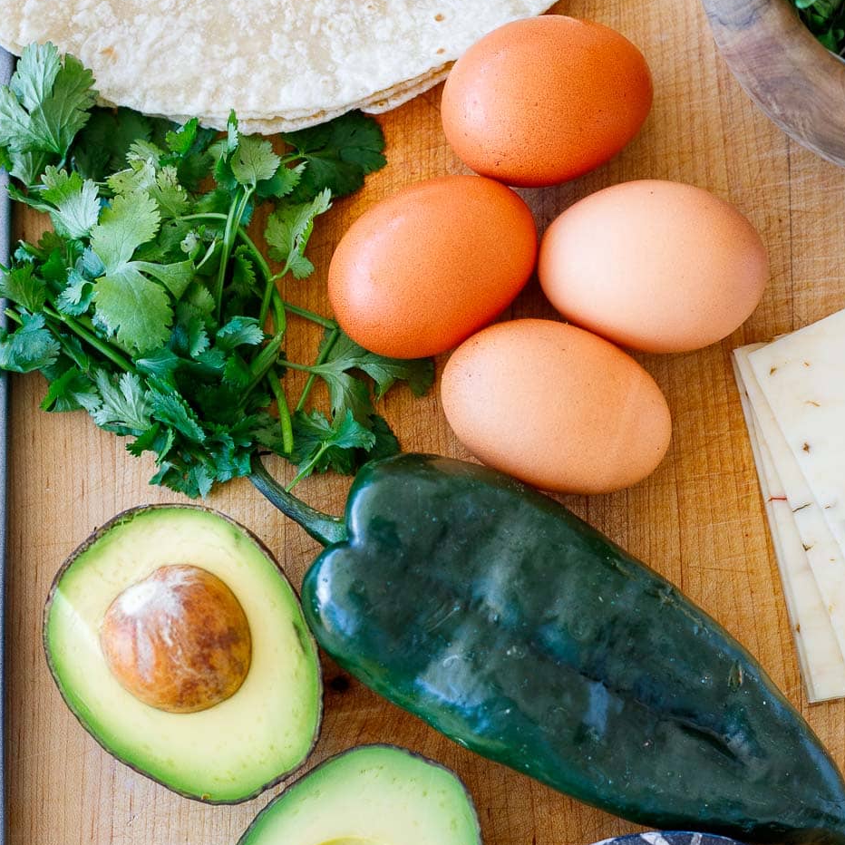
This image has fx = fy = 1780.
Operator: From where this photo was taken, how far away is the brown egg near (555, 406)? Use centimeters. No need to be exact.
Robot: approximately 42 centimeters
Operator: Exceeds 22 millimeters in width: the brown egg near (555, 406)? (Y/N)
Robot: Y
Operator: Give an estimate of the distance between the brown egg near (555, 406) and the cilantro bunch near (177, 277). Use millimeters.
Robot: approximately 96 millimeters
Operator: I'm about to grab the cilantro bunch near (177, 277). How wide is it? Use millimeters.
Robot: approximately 105 millimeters
